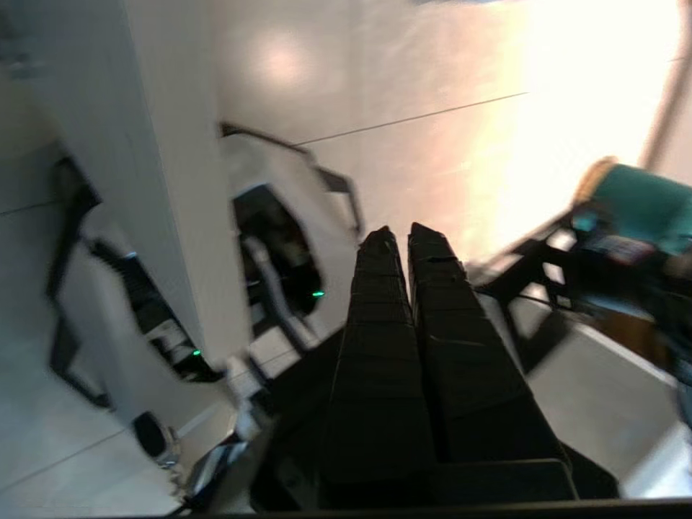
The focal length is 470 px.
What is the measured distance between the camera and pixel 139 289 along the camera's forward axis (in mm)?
721

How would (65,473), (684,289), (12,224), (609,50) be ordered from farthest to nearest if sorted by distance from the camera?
1. (609,50)
2. (65,473)
3. (12,224)
4. (684,289)

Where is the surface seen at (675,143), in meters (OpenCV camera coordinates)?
(1.315, -0.465, 1.812)

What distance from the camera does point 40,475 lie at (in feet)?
3.39

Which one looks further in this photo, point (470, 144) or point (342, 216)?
point (470, 144)

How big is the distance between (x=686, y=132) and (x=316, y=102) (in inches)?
61.94

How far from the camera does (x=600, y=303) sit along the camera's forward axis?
20.15 inches

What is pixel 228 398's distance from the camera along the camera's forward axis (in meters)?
0.92

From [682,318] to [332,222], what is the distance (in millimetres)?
579

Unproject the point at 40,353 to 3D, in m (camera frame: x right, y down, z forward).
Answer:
(-0.583, 0.180, 0.914)

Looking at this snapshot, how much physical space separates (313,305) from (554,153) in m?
1.14

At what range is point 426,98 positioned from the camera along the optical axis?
3.900 feet

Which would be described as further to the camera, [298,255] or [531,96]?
[531,96]

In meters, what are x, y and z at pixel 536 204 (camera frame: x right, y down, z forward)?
(0.702, -0.202, 1.701)

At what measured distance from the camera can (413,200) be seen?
1.33 meters

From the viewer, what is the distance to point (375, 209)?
49.89 inches

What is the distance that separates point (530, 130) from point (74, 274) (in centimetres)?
133.1

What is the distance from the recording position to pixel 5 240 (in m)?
0.81

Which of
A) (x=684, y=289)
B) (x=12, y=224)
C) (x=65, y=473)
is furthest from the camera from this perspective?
(x=65, y=473)

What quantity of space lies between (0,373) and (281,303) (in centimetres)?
53.9

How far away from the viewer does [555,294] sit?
0.55 meters

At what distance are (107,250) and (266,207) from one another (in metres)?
0.25

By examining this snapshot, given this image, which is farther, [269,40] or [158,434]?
[269,40]
